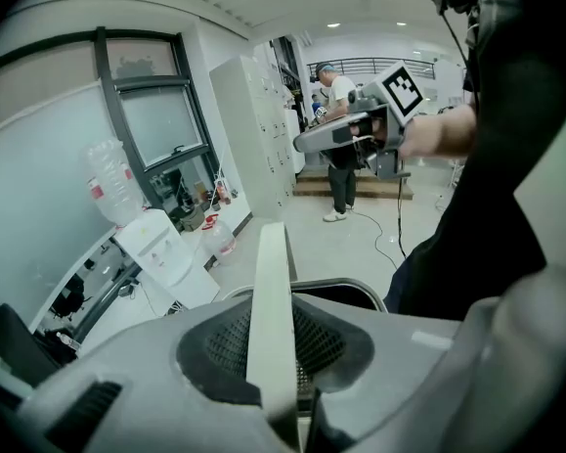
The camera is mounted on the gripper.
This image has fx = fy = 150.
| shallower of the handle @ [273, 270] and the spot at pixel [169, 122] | the handle @ [273, 270] |
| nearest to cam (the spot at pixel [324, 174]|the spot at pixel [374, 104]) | the spot at pixel [374, 104] |
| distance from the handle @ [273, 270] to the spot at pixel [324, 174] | 2.56 metres |
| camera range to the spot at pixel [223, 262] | 1.38 metres |
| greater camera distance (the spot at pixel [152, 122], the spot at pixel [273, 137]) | the spot at pixel [273, 137] |
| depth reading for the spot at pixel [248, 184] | 1.76 metres |
